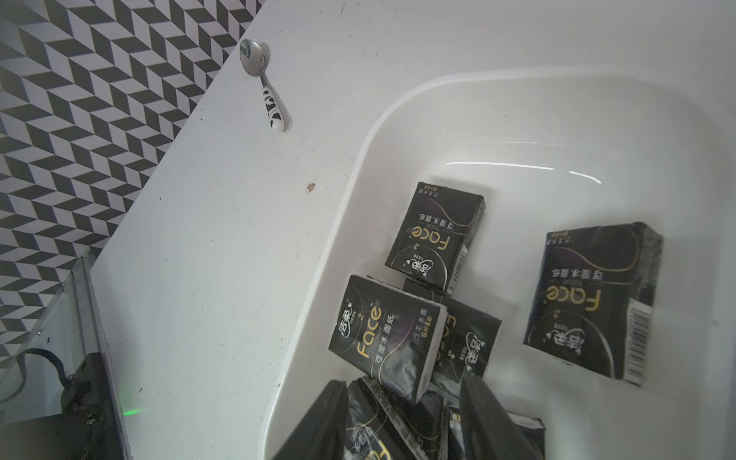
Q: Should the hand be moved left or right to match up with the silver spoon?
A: left
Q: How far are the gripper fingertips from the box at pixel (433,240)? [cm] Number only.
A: 9.2
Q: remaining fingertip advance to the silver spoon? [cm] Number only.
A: 36.1
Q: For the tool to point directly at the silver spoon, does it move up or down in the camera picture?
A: up
